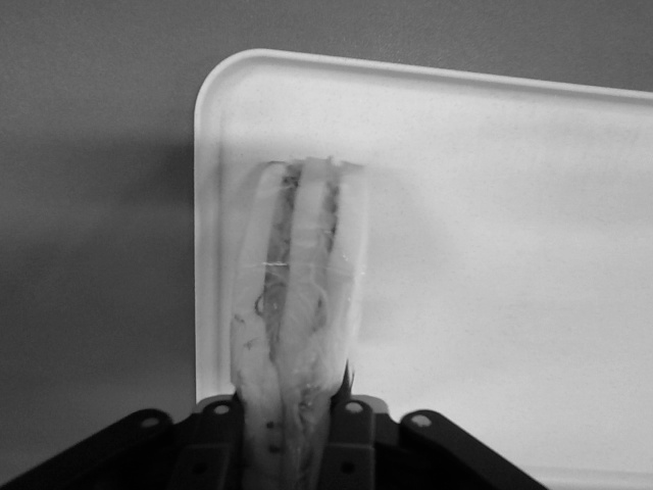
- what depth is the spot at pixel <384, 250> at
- Around 227 millimetres.
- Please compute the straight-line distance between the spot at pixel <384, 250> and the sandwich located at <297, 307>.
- Around 110 millimetres.
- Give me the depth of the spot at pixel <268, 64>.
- Around 197 millimetres.
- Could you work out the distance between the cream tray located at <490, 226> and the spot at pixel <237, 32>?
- Roughly 169 millimetres in a straight line.
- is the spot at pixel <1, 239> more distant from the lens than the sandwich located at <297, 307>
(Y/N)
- Y
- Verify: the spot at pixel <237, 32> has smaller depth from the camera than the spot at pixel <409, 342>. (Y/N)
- Y
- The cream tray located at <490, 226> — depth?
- Roughly 225 millimetres from the viewpoint.
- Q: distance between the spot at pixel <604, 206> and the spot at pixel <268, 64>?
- I get 201 millimetres.
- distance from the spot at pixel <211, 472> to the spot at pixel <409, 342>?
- 177 millimetres
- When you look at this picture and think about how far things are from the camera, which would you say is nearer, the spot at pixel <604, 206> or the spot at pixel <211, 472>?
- the spot at pixel <211, 472>
